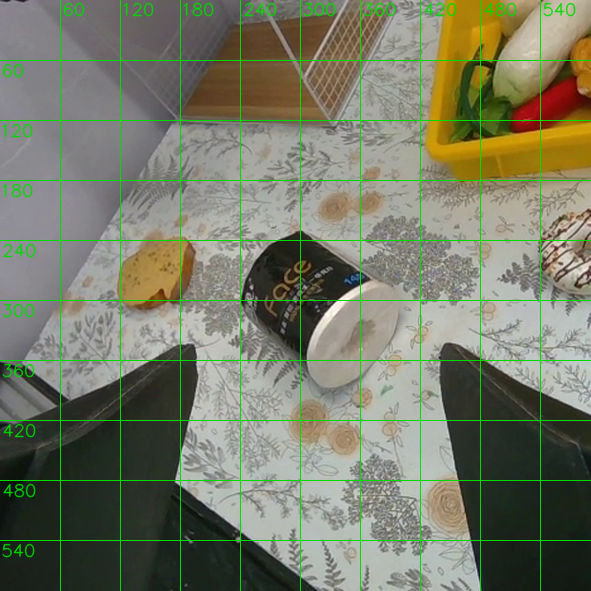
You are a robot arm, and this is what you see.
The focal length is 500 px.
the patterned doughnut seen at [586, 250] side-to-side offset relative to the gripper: 8.1 in right
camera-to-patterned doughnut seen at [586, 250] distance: 15.1 in
